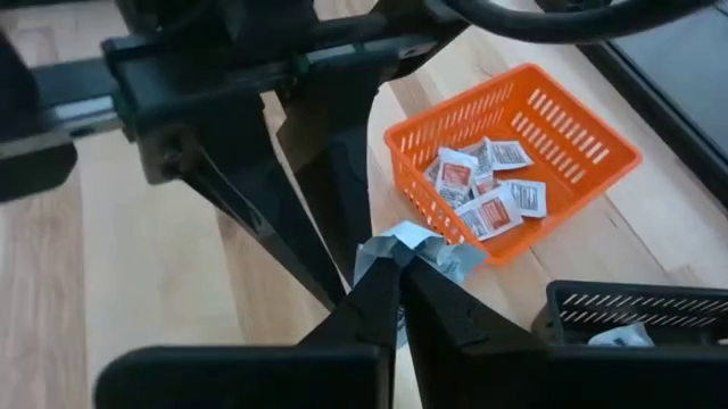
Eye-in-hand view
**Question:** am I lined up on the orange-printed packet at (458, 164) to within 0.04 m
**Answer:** Nope

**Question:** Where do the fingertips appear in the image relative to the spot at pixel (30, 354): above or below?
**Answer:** Above

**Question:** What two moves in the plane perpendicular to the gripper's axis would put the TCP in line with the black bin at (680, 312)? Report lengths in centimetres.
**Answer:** Right 18.9 cm; down 9.0 cm

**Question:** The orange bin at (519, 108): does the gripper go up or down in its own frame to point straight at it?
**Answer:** Up

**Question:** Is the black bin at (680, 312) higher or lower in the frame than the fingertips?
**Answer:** Lower

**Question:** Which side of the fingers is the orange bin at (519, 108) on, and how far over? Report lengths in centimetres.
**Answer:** Right 11.9 cm

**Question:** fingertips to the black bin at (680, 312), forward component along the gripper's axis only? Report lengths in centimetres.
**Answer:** Approx. 9.9 cm

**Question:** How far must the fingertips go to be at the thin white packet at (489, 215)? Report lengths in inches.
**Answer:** Approx. 7.4 in

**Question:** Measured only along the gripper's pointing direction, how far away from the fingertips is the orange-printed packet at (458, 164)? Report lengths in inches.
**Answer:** Approx. 7.4 in

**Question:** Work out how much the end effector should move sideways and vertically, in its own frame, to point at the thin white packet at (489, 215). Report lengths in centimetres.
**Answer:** Right 8.2 cm; down 4.9 cm

